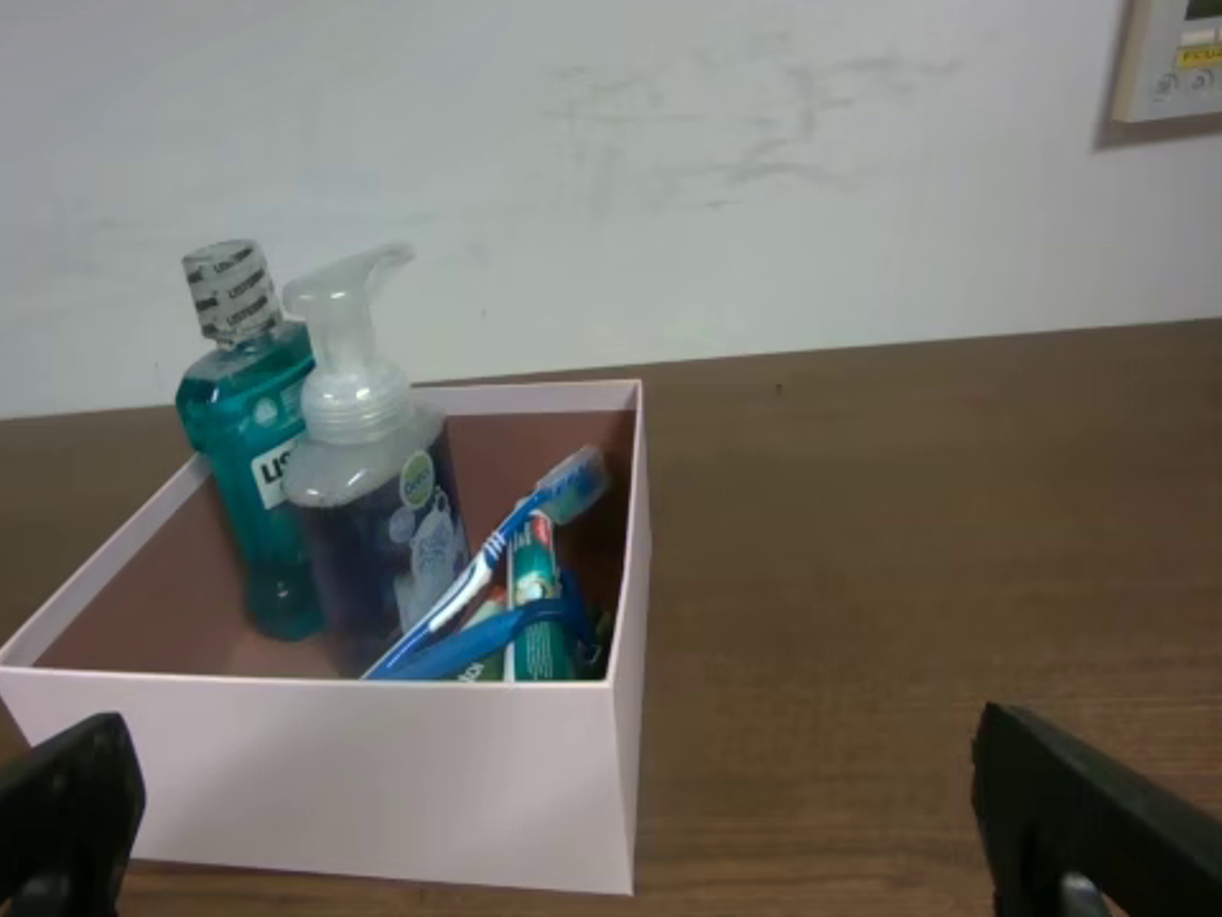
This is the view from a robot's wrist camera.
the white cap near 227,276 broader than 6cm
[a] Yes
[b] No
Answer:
[b] No
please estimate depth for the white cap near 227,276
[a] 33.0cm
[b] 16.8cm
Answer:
[a] 33.0cm
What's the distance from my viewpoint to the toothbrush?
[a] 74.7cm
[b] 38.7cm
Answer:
[b] 38.7cm
